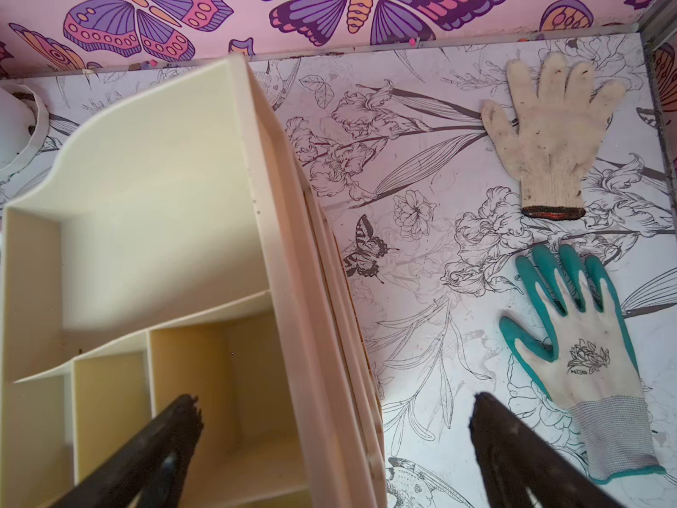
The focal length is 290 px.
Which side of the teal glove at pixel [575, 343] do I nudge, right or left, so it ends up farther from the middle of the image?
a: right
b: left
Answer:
b: left
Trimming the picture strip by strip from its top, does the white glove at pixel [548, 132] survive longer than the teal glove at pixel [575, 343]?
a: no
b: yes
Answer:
a: no
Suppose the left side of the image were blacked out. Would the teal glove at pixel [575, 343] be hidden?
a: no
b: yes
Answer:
a: no
